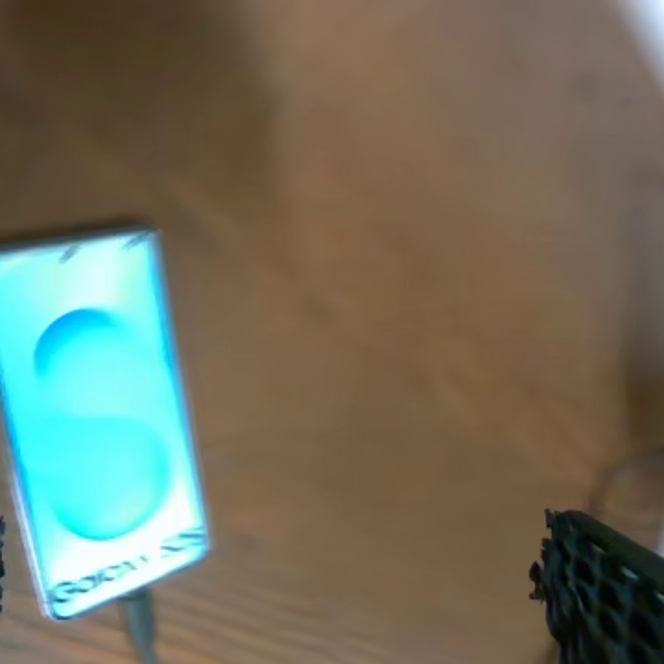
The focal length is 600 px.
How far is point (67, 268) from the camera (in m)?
0.222
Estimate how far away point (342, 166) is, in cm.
30.3
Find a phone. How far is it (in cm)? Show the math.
Location: (72, 307)
Edge pixels: (60, 238), (130, 588)
Apparent span = sqrt((130 - 60)^2 + (588 - 238)^2) = 357 px
True span: about 14.5 cm
Distance = focal length * true span / apparent span = 600 * 14.5 / 357 = 24.4 cm
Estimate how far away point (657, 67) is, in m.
0.479
